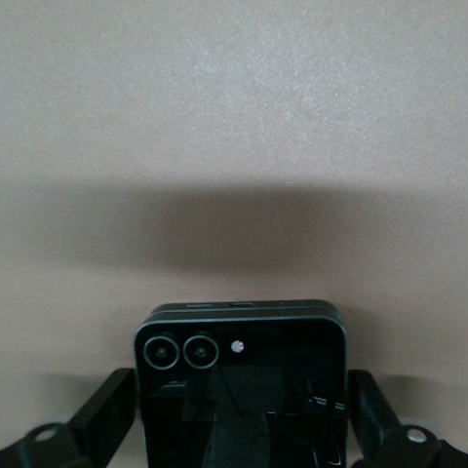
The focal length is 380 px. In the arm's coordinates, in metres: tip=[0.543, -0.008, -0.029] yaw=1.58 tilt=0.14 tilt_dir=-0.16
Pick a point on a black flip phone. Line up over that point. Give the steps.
Black flip phone: pixel (242, 380)
Where the gripper would land: (241, 381)
Error right in the image: about 0.004 m
Error up in the image: about 0.020 m
Image right, in the arm's axes = (cos(yaw), sin(yaw)) = (cos(1.58), sin(1.58)) = (-0.009, 1.000)
Image up, in the arm's axes = (-sin(yaw), cos(yaw)) = (-1.000, -0.009)
Move = error right * image right + error up * image up = 0.004 * (-0.009, 1.000) + 0.020 * (-1.000, -0.009) = (-0.020, 0.004) m
Target = tip + move = (0.543, -0.008) + (-0.020, 0.004) = (0.523, -0.004) m
Length of the move = sqrt((-0.020)^2 + 0.004^2) = 0.02040 m
Lined up before the move (within 0.02 m)? 0.02040 >= 0.02, so no
